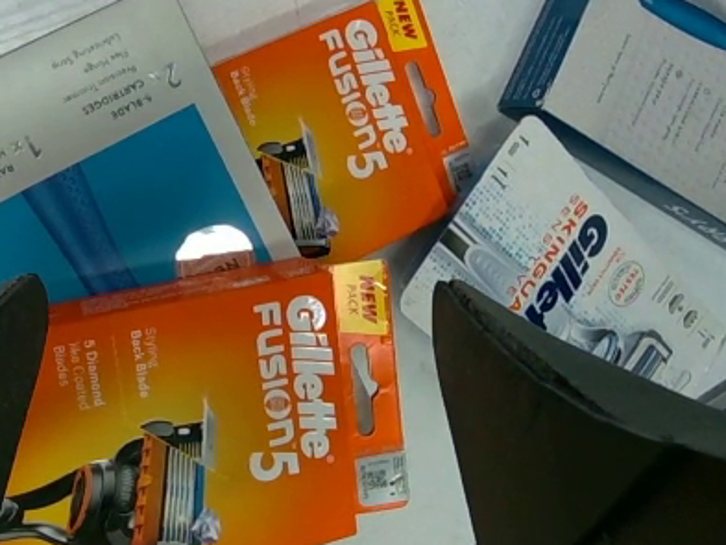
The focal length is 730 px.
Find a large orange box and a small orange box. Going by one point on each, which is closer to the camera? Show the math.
Large orange box: at (209, 438), depth ~ 24.0 cm
Small orange box: at (340, 106), depth ~ 30.3 cm
Depths: 24.0 < 30.3
Closer to the camera: large orange box
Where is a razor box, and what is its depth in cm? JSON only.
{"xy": [673, 74], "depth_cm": 33.8}
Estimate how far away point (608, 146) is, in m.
0.33
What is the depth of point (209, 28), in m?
0.31
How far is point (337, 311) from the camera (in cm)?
24.7
